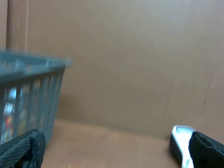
[INFO] depth excess of point (217, 112) over the scanner seen at (181, 143) (cm): 11
[INFO] lens-to-point (42, 61) distance (cm): 48
[INFO] distant one of point (123, 55), point (20, 119): point (123, 55)
[INFO] distance from camera to point (160, 24) (cm): 58
[INFO] point (221, 81) camera distance (cm): 58
